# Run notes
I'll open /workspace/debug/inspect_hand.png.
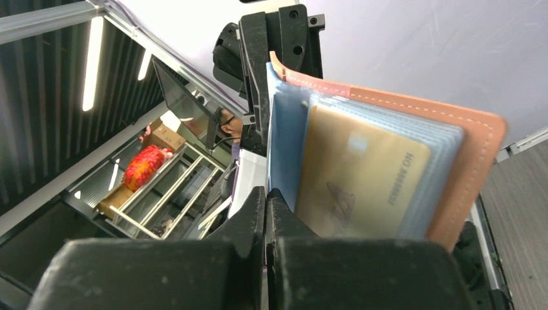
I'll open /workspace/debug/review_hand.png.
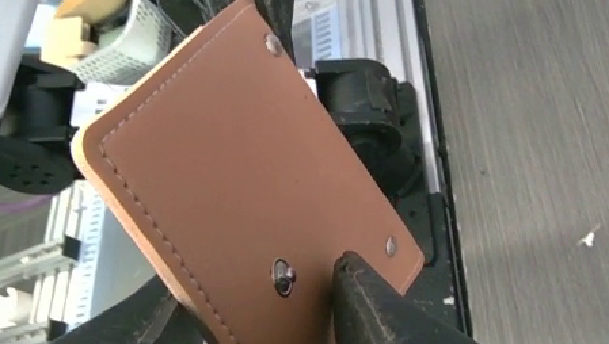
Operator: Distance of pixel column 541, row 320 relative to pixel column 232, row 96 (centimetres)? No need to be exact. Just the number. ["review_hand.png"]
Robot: 40
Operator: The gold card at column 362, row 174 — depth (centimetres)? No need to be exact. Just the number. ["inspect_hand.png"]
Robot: 13
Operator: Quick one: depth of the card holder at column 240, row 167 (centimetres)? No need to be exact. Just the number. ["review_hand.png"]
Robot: 13
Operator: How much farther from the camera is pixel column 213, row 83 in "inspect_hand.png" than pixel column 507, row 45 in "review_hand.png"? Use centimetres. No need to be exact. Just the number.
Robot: 18
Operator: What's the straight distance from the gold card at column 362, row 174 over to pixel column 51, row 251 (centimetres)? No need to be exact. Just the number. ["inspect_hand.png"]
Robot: 446
